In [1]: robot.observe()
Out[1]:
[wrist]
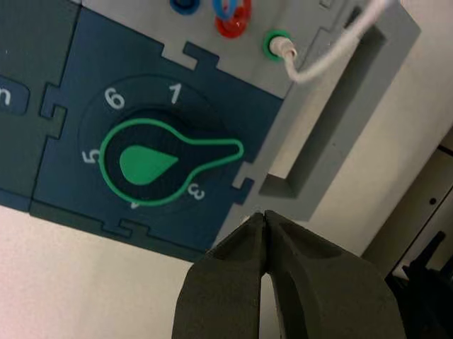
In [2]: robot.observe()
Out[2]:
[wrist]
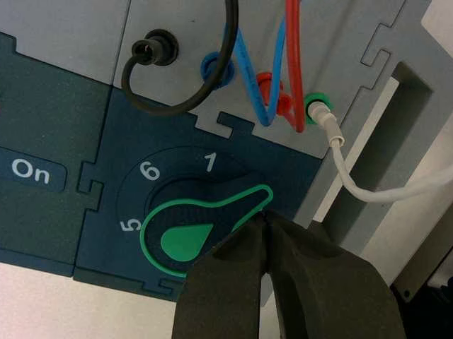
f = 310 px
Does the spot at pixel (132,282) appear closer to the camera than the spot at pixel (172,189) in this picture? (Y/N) N
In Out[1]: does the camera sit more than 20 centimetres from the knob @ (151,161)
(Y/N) N
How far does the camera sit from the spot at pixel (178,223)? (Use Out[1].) Roughly 17.6 centimetres.
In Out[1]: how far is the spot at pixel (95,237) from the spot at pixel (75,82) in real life Close to 17.4 centimetres.
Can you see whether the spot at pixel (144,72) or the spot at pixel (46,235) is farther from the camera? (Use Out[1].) It would be the spot at pixel (46,235).
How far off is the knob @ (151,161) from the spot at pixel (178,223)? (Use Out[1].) Looks like 5.0 centimetres.
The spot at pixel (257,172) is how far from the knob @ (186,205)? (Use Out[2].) I get 3.8 centimetres.
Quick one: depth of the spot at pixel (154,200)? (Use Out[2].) Roughly 14.4 centimetres from the viewpoint.
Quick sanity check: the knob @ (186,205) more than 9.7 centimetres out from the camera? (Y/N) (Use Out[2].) Y
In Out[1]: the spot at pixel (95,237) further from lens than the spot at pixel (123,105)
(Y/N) Y
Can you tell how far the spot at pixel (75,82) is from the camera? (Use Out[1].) 14.5 centimetres or so.
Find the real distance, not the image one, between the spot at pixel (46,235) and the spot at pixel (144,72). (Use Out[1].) My estimate is 20.3 centimetres.
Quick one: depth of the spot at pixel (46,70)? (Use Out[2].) I'd say 12.7 centimetres.
